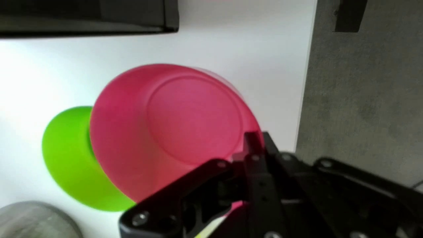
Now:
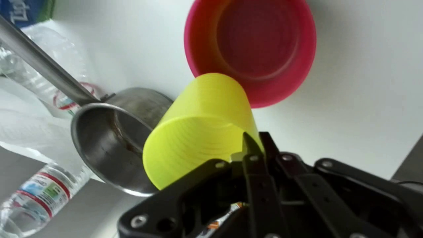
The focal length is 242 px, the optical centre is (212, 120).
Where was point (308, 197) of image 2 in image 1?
on the gripper
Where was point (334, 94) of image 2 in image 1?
hidden
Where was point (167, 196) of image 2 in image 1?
on the gripper
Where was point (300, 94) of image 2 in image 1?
hidden
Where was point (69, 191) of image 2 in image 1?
out of view
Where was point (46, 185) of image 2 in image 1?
out of view
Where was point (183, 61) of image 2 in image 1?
hidden
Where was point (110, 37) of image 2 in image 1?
out of view
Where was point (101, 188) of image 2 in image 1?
out of view
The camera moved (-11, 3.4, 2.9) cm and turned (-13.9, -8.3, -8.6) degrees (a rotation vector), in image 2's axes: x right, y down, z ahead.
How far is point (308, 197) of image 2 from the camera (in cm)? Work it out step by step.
In image 1: it moves with the camera, so can't triangulate
Depth ≈ 9.1 cm
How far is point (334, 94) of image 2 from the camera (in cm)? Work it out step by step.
In image 1: hidden, so can't triangulate
Depth ≈ 26.9 cm
